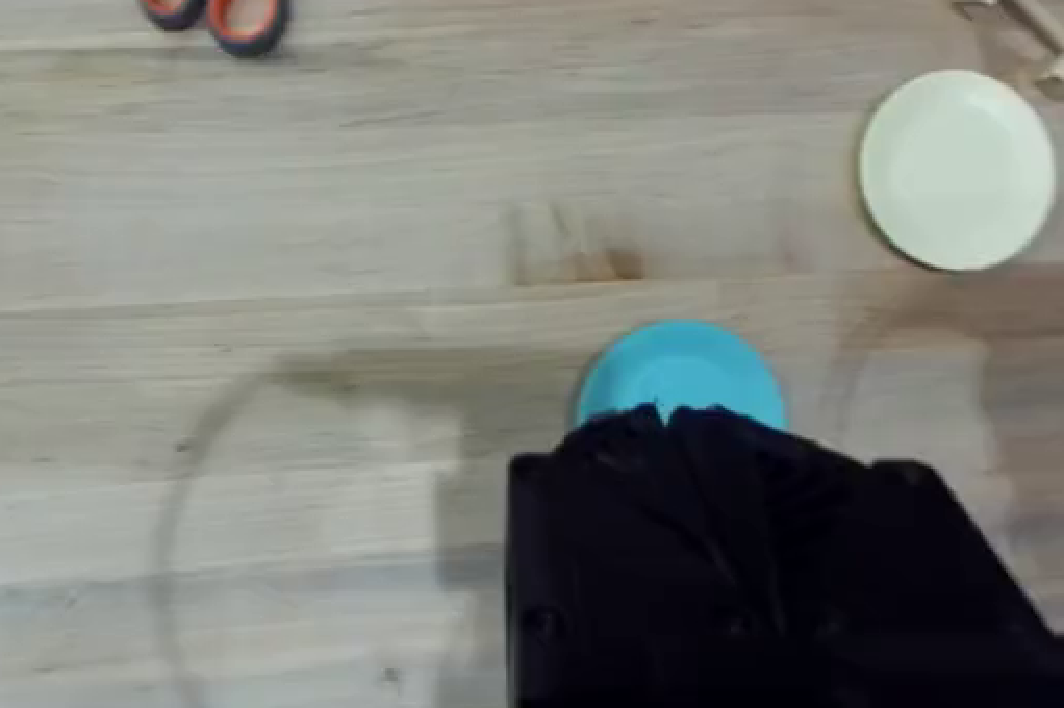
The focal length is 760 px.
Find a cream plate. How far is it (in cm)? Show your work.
Pixel: (958, 169)
Endpoints: (957, 71), (957, 269)
Span in the image = 269 - 71 = 198 px
Actual span ≈ 11.5 cm
Depth = focal length * actual span / span in the image = 760 * 11.5 / 198 = 44.1 cm
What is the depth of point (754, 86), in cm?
43.1
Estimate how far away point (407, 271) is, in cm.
40.9
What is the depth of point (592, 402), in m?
0.410
